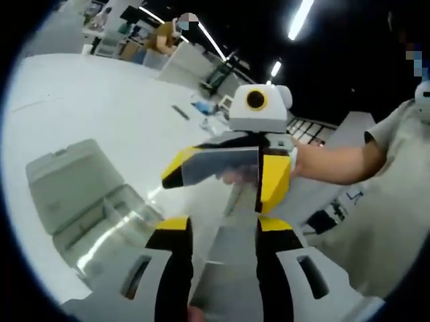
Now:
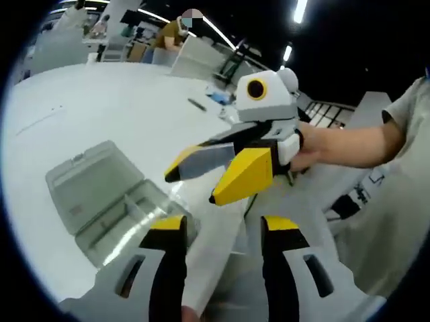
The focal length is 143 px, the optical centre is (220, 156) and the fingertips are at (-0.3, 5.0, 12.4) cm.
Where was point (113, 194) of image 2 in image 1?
[92, 196]
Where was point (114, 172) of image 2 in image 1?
[95, 173]
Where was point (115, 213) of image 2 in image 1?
[93, 215]
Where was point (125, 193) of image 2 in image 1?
[104, 196]
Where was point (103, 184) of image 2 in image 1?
[83, 183]
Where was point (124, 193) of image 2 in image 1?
[103, 196]
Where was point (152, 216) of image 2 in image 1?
[128, 220]
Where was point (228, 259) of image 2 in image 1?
[204, 269]
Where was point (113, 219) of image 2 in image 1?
[91, 221]
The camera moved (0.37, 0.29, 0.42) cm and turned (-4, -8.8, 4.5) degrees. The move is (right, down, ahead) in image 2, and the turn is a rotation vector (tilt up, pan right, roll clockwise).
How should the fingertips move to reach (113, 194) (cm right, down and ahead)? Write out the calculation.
Same point in image 1: (92, 196)
Lens distortion: too large to triangulate
Depth ≈ 17.3 cm
Right of the camera ≈ -17.1 cm
Down from the camera ≈ 6.1 cm
From the fingertips = (right, down, depth) − fingertips = (-17.1, 6.1, 17.3) − (-0.3, 5.0, 12.4) = (-16.8, 1.1, 4.9) cm
Would closing now pinch that exact spot? no
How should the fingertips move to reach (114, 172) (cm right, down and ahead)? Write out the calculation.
Same point in image 1: (95, 173)
Lens distortion: too large to triangulate
Depth ≈ 20.1 cm
Right of the camera ≈ -18.9 cm
Down from the camera ≈ 2.9 cm
From the fingertips = (right, down, depth) − fingertips = (-18.9, 2.9, 20.1) − (-0.3, 5.0, 12.4) = (-18.6, -2.1, 7.7) cm
Would closing now pinch that exact spot? no
